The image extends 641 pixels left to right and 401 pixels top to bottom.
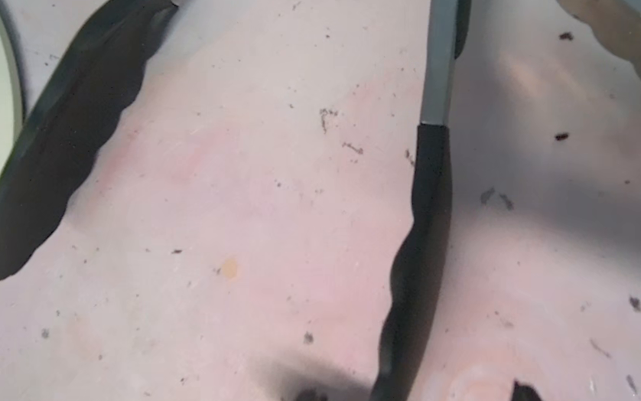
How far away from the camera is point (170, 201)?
0.183 m

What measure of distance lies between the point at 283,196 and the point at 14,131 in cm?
10.2

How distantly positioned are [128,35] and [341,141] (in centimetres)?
7.2

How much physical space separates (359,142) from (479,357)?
0.222 feet

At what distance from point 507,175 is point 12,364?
18.2 cm

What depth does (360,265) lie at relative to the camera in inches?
6.35

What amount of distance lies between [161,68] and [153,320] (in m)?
0.078

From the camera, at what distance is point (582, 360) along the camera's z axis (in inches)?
5.54

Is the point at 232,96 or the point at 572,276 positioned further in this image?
the point at 232,96

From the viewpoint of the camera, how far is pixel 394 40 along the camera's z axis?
0.150 m

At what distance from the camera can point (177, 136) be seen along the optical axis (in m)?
0.180

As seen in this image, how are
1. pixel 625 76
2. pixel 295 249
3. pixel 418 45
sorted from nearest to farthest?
pixel 625 76 → pixel 418 45 → pixel 295 249

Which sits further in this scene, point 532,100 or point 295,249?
point 295,249

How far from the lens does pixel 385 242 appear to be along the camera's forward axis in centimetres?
15.8

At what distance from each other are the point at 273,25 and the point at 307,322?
87 mm

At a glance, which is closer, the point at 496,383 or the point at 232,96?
the point at 496,383

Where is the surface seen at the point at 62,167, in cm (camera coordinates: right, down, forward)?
(-7.9, -1.1, 17.9)

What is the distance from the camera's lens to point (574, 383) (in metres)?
0.142

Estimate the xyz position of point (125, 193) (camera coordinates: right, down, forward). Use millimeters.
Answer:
(-63, -4, 189)

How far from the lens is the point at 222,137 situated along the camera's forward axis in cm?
17.4

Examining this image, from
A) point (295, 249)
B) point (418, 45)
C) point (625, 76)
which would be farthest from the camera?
point (295, 249)

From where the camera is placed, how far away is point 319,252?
16.6 cm

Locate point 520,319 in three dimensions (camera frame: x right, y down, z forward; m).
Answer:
(0.058, 0.031, 0.146)
